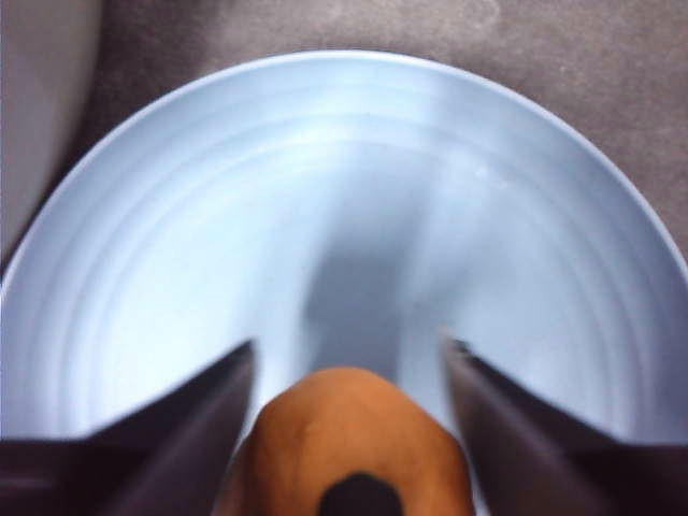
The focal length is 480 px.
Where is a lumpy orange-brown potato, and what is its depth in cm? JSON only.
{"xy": [345, 421], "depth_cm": 8.5}
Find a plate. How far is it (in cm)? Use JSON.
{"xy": [330, 206], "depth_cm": 15.2}
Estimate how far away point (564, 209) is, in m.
0.138
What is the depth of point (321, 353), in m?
0.153
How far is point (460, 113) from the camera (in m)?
0.134
